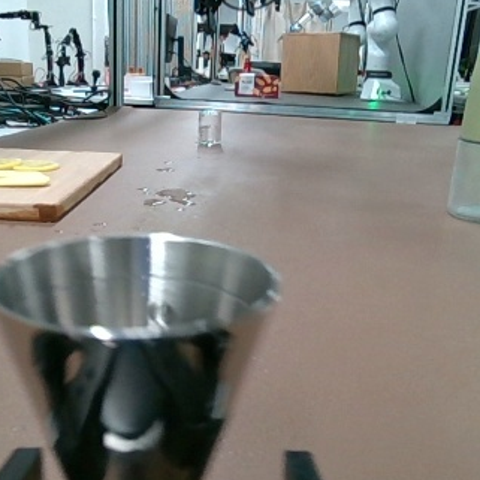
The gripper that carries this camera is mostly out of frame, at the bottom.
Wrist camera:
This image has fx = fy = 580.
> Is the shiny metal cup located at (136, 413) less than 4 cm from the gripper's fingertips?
no
